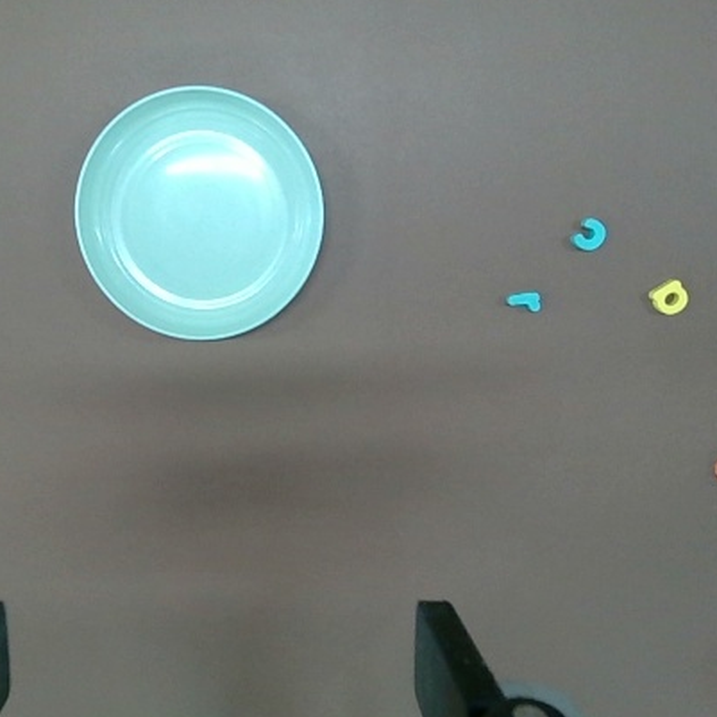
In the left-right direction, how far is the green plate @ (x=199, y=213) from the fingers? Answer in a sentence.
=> Compared with the fingertips, the green plate @ (x=199, y=213) sits off to the side by 3.8 cm left.
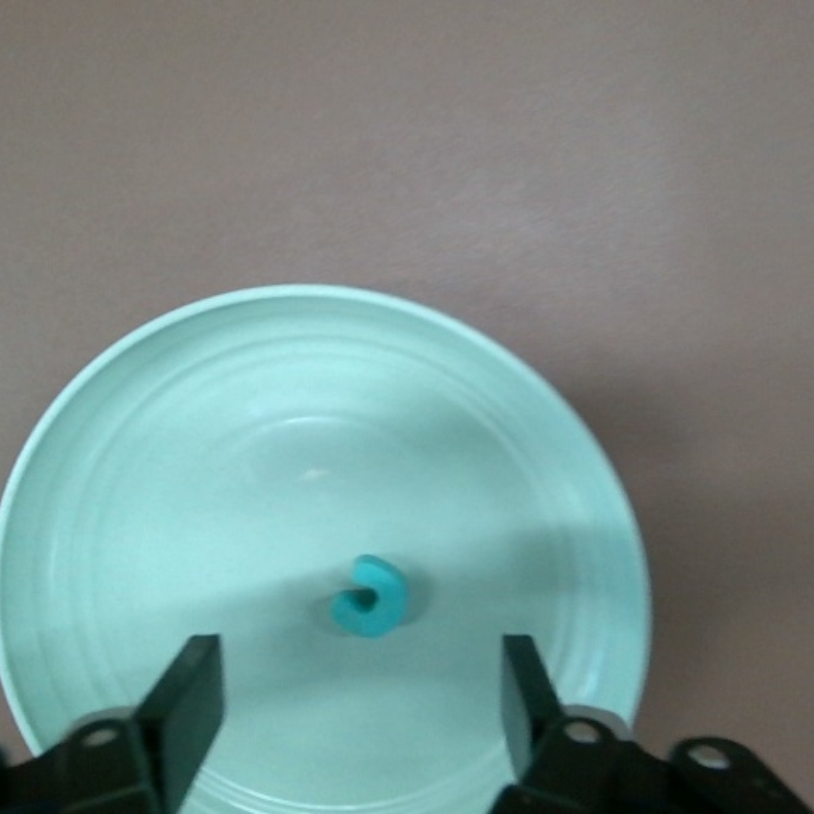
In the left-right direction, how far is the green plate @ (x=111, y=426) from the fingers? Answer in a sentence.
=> Compared with the fingertips, the green plate @ (x=111, y=426) sits off to the side by 7.9 cm left.
